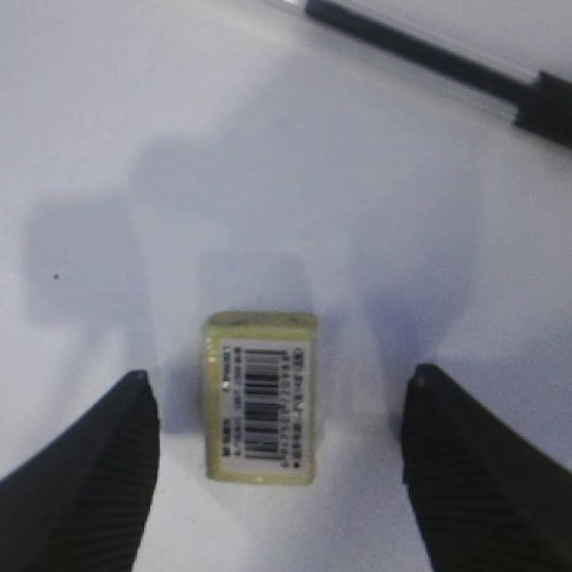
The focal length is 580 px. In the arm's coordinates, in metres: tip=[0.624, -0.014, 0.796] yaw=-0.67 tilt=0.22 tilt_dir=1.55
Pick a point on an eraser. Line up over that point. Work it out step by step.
Eraser: at (260, 410)
Where the gripper would land: (276, 386)
Offset right in the image: about -0.002 m
Offset up in the image: about -0.001 m
Image right, in the arm's axes = (cos(yaw), sin(yaw)) = (cos(-0.67), sin(-0.67)) = (0.784, -0.621)
Image up, in the arm's axes = (-sin(yaw), cos(yaw)) = (0.621, 0.784)
Move = offset right * image right + offset up * image up = -0.002 * (0.784, -0.621) + (-0.001) * (0.621, 0.784) = (-0.002, 0.000) m
Goal = tip + move = (0.624, -0.014) + (-0.002, 0.000) = (0.622, -0.014) m
Length of the move = sqrt((-0.002)^2 + 0.000^2) = 0.002 m
Lined up already (within 0.02 m)? 0.002 < 0.02, so yes
